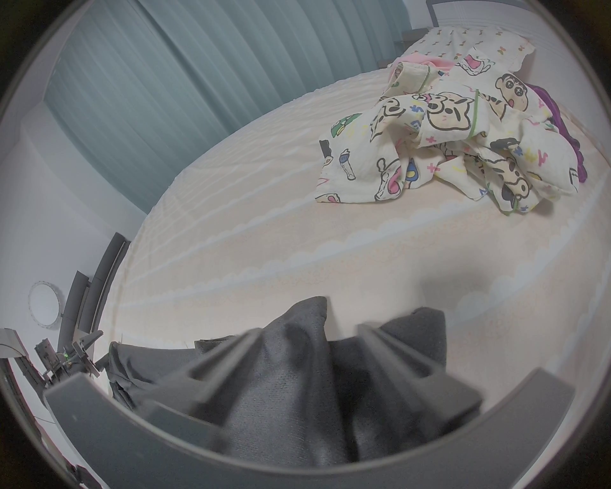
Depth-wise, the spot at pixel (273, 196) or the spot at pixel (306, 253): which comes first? the spot at pixel (306, 253)
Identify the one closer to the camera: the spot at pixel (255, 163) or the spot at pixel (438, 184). the spot at pixel (438, 184)
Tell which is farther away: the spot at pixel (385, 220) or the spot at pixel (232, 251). the spot at pixel (232, 251)
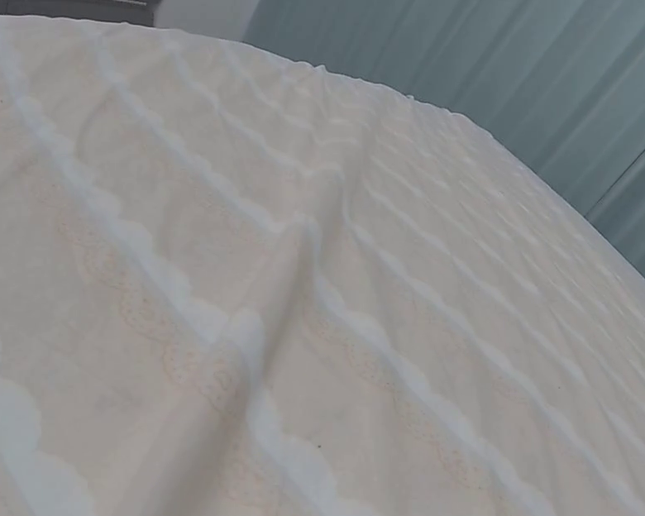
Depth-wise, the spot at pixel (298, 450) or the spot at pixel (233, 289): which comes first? the spot at pixel (298, 450)
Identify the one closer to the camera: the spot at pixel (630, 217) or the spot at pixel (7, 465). the spot at pixel (7, 465)
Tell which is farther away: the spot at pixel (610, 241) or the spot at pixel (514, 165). the spot at pixel (610, 241)
